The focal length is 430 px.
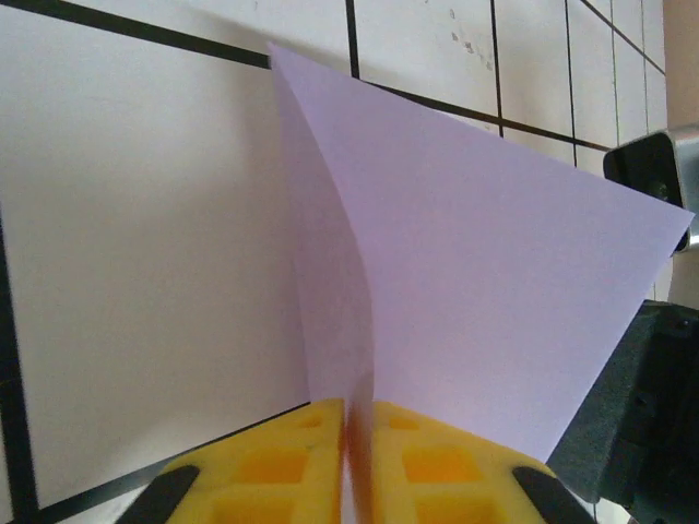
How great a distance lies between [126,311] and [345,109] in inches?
3.17

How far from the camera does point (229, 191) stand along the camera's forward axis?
4.40 inches

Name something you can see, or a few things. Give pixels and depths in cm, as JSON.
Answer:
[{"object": "sheet", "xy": [492, 274], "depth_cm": 12.1}]

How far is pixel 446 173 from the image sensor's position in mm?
124

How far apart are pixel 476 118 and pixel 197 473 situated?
0.184 meters

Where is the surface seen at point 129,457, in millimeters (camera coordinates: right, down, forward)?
(-48, 42, 94)

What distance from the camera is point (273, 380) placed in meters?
0.120

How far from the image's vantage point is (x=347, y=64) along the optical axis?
0.463ft

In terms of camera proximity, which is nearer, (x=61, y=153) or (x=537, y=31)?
(x=61, y=153)

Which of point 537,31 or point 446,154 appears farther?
point 537,31

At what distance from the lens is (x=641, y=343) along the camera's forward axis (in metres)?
0.128

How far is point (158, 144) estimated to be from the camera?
9.9 cm

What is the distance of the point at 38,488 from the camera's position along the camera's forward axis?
83 millimetres

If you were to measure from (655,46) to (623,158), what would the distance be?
0.406 meters

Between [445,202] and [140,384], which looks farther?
[445,202]

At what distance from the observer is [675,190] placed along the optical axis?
14.1 cm

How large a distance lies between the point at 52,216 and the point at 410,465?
8.2 centimetres

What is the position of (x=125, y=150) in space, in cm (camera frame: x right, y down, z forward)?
(-4.9, -2.5, 9.4)
